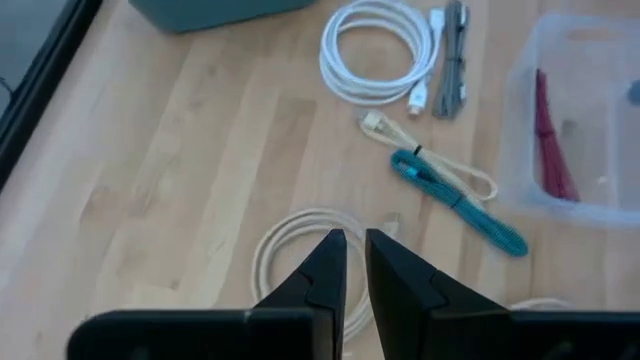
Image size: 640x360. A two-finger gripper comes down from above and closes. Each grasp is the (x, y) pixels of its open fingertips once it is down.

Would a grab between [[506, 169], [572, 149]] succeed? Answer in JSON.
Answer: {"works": true}

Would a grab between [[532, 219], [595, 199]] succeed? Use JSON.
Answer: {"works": false, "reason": "slips"}

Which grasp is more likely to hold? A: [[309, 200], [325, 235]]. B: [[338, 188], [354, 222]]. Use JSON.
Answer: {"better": "A", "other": "finger_hits_object"}

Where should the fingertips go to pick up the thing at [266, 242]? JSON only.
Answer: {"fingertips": [[284, 205], [300, 250]]}

